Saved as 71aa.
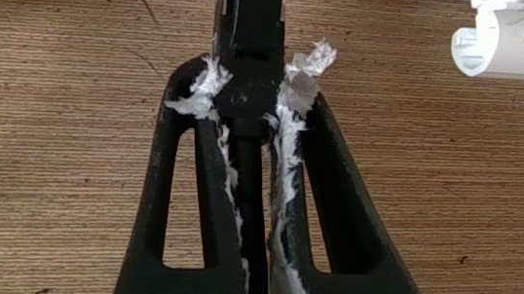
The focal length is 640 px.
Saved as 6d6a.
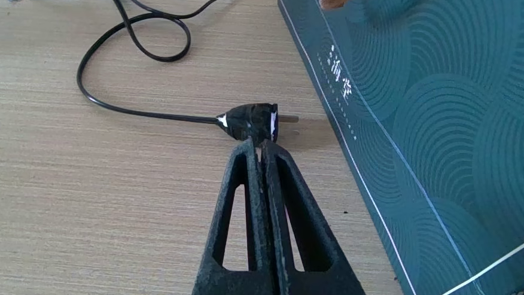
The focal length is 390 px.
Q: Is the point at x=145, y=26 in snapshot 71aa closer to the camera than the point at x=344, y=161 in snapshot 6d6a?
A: Yes
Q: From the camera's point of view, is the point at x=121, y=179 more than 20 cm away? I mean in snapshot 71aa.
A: No
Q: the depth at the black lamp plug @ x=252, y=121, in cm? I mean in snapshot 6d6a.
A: 27
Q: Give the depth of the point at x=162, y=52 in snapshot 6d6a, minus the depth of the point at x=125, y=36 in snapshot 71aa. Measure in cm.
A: 22
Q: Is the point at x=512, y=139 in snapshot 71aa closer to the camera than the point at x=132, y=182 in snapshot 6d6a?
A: Yes
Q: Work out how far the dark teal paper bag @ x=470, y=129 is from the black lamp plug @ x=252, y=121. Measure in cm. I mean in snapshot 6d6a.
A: 14
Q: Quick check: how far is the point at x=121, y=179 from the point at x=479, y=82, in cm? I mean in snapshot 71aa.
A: 8
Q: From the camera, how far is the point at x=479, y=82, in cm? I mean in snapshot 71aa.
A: 15
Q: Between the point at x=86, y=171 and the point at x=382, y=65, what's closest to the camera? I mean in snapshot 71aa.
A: point at x=86, y=171
